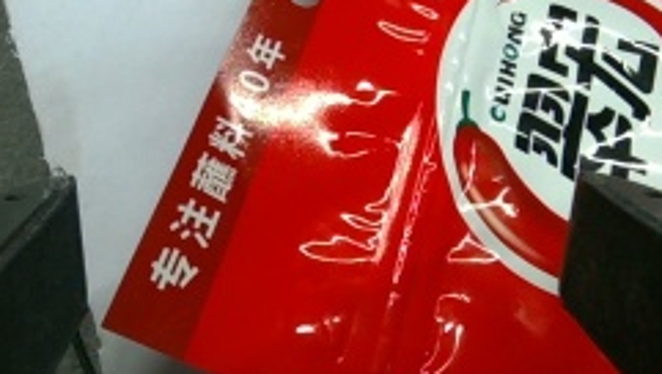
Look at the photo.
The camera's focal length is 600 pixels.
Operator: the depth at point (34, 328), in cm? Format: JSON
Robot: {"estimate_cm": 7.5}
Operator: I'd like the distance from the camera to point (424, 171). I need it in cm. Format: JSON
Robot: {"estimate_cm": 12.4}
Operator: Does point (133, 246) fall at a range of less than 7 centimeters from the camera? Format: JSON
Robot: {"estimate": false}
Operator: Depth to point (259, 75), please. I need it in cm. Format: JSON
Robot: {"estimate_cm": 11.8}
